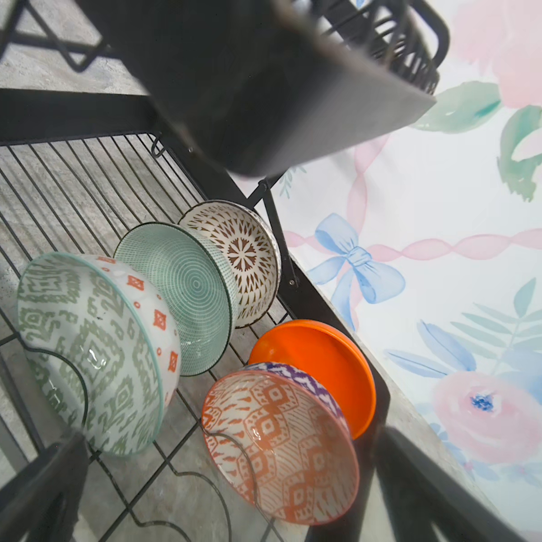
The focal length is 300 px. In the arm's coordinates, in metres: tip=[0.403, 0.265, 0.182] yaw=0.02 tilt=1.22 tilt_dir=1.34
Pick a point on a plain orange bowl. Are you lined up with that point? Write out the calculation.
Plain orange bowl: pixel (307, 345)
Going straight down, the gripper lands at: (88, 492)
Gap right in the image ~ 0.147 m
Gap up in the image ~ 0.106 m
Image right, in the arm's axes = (cos(yaw), sin(yaw)) = (cos(0.02), sin(0.02)) = (1.000, 0.020)
Image up, in the arm's axes = (-sin(yaw), cos(yaw)) = (-0.020, 1.000)
Move = gap right * image right + gap up * image up = 0.147 * (1.000, 0.020) + 0.106 * (-0.020, 1.000) = (0.145, 0.109) m
Goal = tip + move = (0.403, 0.265) + (0.145, 0.109) = (0.548, 0.374) m
Distance to move = sqrt(0.145**2 + 0.109**2) = 0.181 m
Lined up (within 0.02 m)? 0.181 >= 0.02, so no
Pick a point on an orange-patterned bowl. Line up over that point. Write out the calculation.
Orange-patterned bowl: pixel (280, 448)
Going straight down, the gripper lands at: (88, 492)
Gap right in the image ~ 0.143 m
Gap up in the image ~ 0.032 m
Image right, in the arm's axes = (cos(yaw), sin(yaw)) = (cos(0.02), sin(0.02)) = (1.000, 0.020)
Image up, in the arm's axes = (-sin(yaw), cos(yaw)) = (-0.020, 1.000)
Move = gap right * image right + gap up * image up = 0.143 * (1.000, 0.020) + 0.032 * (-0.020, 1.000) = (0.142, 0.035) m
Goal = tip + move = (0.403, 0.265) + (0.142, 0.035) = (0.545, 0.300) m
Distance to move = sqrt(0.142**2 + 0.035**2) = 0.146 m
Already lined up (within 0.02 m)? 0.146 >= 0.02, so no
